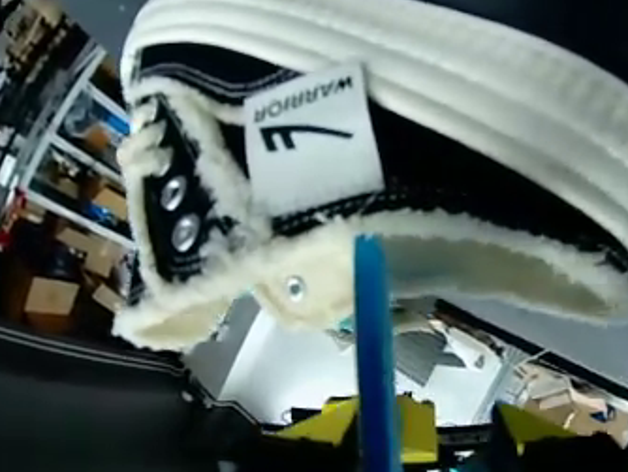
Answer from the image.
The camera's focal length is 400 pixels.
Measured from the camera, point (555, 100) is 7.3 cm away.
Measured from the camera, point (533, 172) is 7.5 cm away.
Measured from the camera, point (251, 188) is 10.5 cm away.
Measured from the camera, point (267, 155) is 10.2 cm away.
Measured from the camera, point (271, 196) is 10.1 cm away.
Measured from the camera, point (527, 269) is 11.2 cm away.
